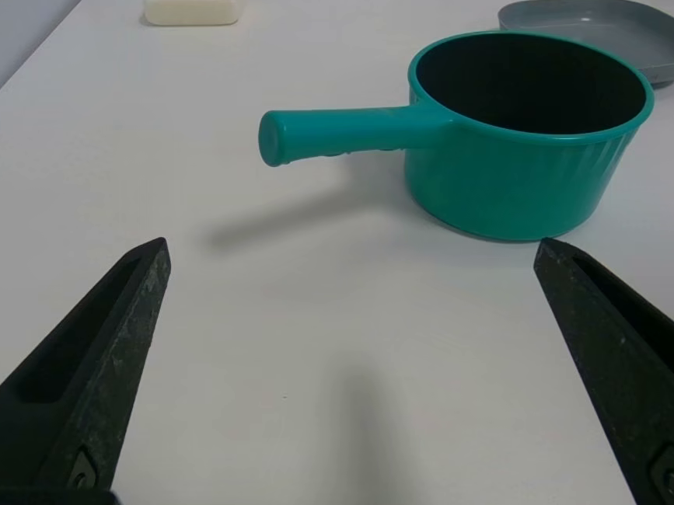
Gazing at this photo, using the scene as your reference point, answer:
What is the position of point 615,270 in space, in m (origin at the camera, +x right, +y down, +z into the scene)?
(0.133, 0.009, 0.245)

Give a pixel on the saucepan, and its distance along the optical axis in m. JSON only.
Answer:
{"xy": [525, 137], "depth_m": 0.210}

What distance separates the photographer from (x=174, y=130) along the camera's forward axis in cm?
33.5

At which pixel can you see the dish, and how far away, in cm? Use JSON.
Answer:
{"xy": [607, 28], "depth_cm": 43.2}

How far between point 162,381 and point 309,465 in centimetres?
6.9

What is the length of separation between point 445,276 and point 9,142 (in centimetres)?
29.8

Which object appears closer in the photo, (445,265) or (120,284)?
(120,284)

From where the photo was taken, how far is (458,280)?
239 millimetres

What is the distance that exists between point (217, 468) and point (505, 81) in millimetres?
258

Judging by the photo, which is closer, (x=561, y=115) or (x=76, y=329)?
(x=76, y=329)

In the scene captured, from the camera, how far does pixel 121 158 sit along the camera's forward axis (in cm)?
31.2

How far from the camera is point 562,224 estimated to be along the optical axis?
0.252 m

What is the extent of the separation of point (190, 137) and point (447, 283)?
197 millimetres

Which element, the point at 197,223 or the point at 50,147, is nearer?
the point at 197,223

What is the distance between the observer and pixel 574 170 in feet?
0.730

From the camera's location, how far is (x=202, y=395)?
0.193 m

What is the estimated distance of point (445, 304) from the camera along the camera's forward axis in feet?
0.747

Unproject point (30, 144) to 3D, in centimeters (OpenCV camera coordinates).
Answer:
(-20.5, -7.2, 32.5)

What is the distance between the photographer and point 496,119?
0.312 meters
